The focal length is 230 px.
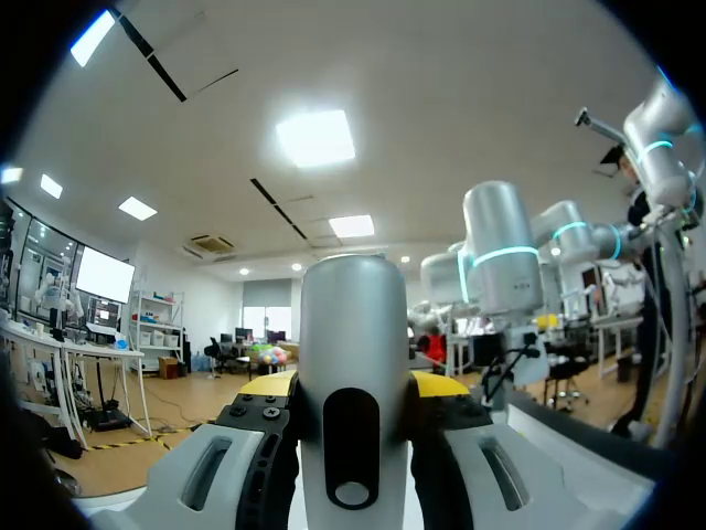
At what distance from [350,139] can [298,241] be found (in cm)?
249.4

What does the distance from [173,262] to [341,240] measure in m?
3.718

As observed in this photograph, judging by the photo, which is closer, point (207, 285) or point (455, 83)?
point (455, 83)

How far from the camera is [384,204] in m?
3.034

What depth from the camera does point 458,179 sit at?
244.3 centimetres

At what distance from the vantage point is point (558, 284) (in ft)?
11.604

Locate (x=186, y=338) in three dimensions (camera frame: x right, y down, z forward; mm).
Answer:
(-3722, 1415, 3933)

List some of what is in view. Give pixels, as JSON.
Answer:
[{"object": "probe", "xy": [353, 364]}]

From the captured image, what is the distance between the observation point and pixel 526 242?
0.250 m

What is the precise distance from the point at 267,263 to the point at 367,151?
3456 millimetres

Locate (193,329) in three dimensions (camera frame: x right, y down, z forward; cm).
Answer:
(-370.1, 126.6, 419.3)

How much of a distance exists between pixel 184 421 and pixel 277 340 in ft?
12.185

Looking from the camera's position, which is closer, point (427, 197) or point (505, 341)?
point (505, 341)

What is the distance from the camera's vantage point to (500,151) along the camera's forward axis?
6.209 feet

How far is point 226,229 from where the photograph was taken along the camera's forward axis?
129.93 inches

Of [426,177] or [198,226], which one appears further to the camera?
[198,226]

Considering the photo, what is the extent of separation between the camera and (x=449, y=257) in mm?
413

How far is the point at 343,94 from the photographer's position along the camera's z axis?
1.414 m
